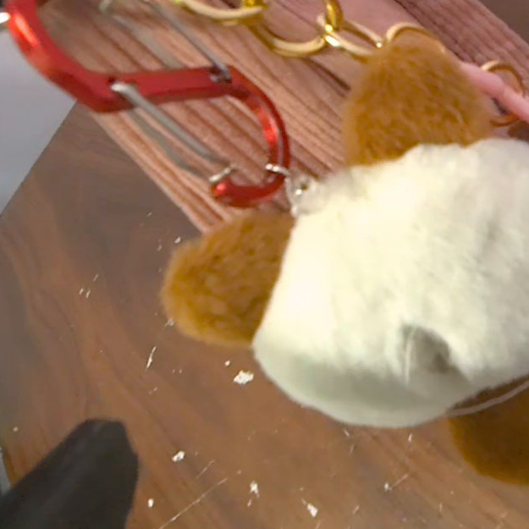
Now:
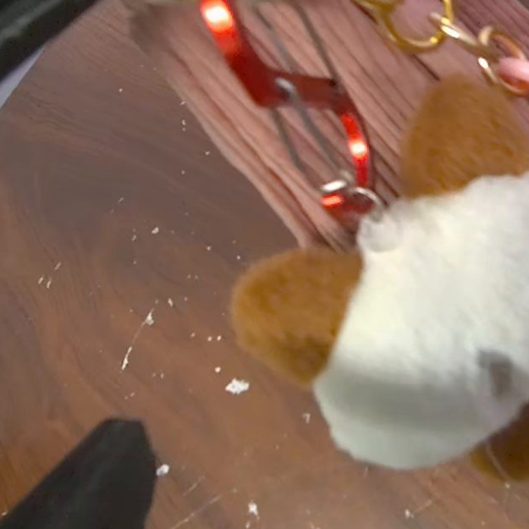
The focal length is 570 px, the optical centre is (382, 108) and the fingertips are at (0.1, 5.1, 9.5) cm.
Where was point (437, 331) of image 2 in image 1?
[354, 300]
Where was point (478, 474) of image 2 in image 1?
[447, 447]
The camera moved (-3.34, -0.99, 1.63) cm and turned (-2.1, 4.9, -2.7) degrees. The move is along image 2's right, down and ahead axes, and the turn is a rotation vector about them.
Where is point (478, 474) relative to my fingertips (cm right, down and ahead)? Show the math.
In image 1: (447, 447)
Lens distortion: small
With the camera's turn undone = (447, 447) rotated by (2.1, -4.9, 2.7) degrees = (382, 419)
Disparity in x = 382 - 478 = -96 px
Pixels from centre = 382 - 382 = 0 px
Depth = (focal length * move right - pixels from centre * move ahead) / disparity = (570 * (-3.34) - 0 * 1.63) / (-96) = (-1903.8 - 0) / (-96) = -1903.8 / (-96) = 19.8 cm
Right of the camera ≈ 3.3 cm
Down from the camera ≈ 11.9 cm
Offset = (right, down, depth) - fingertips = (3.3, 11.9, 19.8) - (0.1, 5.1, 9.5) = (3.2, 6.8, 10.3) cm
Would the fingertips close on that exact spot? no
